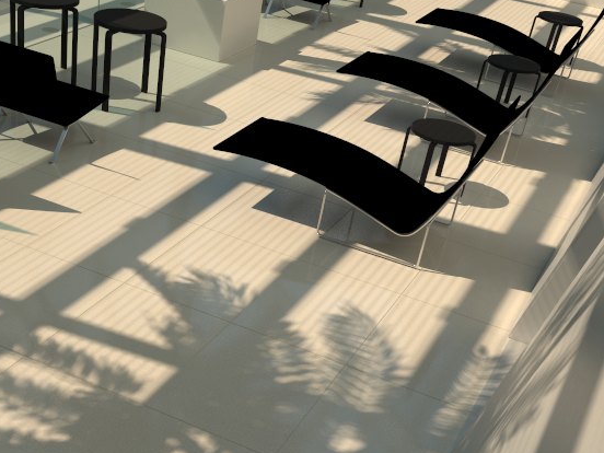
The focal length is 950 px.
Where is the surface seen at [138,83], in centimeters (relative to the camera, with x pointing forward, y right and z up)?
(1022, -169, 144)

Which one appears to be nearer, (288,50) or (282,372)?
(282,372)

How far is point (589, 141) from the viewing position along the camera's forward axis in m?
10.8

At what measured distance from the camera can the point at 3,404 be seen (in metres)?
5.09

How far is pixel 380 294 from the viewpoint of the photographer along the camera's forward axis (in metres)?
6.98

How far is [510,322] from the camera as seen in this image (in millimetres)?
6927

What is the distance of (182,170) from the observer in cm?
842

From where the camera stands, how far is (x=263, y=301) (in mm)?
6613

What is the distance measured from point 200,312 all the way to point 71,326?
89 centimetres

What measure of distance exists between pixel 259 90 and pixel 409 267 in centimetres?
383

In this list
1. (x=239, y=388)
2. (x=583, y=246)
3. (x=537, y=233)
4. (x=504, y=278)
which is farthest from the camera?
(x=537, y=233)

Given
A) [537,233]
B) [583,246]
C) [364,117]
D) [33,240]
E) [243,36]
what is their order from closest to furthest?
[583,246] < [33,240] < [537,233] < [364,117] < [243,36]

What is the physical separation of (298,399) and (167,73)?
5834 mm

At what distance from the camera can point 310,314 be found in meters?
6.56

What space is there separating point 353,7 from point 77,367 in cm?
990

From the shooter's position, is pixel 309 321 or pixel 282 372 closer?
pixel 282 372

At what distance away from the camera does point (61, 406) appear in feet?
17.0

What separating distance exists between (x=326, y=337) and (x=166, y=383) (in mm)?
1245

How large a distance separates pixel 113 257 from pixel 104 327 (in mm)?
945

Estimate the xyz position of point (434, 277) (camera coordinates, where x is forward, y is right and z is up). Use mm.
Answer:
(7365, 990, -389)

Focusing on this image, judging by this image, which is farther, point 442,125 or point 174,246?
point 442,125

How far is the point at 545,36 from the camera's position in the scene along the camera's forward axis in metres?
14.6

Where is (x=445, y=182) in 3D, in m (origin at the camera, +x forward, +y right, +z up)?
(9.11, 1.29, 0.37)
